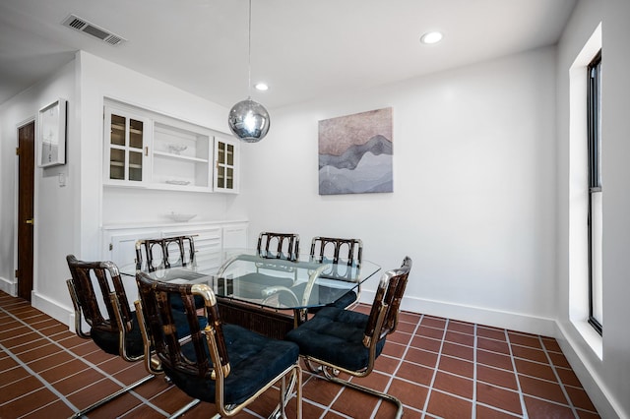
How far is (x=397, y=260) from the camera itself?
3367 mm

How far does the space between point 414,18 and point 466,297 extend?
262 cm

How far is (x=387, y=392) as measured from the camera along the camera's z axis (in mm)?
1833

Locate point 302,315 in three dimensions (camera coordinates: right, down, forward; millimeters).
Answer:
(-85, 735, 2025)

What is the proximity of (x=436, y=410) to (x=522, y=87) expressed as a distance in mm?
2835

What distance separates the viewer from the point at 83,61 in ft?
8.95

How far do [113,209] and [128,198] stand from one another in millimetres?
208

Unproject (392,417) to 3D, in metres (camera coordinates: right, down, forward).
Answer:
(0.43, 1.15, 1.61)

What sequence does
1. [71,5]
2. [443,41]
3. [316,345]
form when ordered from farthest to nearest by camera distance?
1. [443,41]
2. [71,5]
3. [316,345]

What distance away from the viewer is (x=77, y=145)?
2.77 meters

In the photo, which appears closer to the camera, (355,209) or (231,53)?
(231,53)

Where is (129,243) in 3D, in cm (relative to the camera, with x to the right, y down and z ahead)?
(-190, 35, 299)

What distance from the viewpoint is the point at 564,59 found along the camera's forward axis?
7.72 ft

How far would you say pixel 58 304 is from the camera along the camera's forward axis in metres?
2.94

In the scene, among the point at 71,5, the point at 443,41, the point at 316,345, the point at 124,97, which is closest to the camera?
the point at 316,345

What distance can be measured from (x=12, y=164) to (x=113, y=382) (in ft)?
12.2

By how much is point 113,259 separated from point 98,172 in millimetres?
863

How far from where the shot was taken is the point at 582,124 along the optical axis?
2217 millimetres

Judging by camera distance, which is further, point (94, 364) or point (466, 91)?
point (466, 91)

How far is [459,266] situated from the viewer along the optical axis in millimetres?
3027

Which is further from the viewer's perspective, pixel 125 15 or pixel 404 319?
pixel 404 319

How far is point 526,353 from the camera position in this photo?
7.62 ft

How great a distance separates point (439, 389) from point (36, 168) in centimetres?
452
